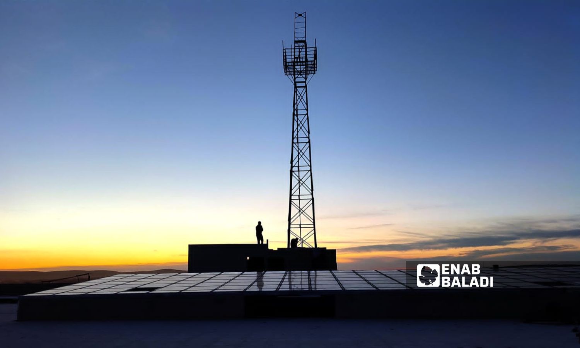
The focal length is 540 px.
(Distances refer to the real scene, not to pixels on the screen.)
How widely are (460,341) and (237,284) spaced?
14.6 meters

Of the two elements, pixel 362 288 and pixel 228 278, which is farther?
pixel 228 278

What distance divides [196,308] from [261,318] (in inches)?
139

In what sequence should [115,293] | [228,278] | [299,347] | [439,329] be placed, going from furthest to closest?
[228,278]
[115,293]
[439,329]
[299,347]

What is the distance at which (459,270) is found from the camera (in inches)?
1369

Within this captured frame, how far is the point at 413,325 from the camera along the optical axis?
2633 centimetres

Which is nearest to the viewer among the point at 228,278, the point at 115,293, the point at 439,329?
the point at 439,329

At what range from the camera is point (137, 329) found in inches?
1014

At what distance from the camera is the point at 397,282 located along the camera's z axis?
31547 millimetres

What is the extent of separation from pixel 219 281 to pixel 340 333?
1250cm

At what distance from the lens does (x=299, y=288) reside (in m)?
29.7

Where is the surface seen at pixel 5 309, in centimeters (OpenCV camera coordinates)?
(-2001, 952, 3769)

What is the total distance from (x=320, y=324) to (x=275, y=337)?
13.8ft

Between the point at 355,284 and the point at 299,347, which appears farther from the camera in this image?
the point at 355,284

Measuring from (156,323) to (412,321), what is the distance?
43.5 feet

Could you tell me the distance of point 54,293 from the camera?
1199 inches

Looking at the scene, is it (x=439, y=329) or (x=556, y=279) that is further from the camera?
(x=556, y=279)

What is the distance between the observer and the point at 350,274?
3625 cm

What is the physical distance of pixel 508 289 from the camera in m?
28.9

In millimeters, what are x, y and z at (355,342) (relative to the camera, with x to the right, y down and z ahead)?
(2693, 6862, 21906)

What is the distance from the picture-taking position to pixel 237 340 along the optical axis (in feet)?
73.8

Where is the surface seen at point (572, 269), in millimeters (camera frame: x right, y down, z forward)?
(21244, 7159, 40281)

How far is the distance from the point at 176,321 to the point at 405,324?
11.8 m
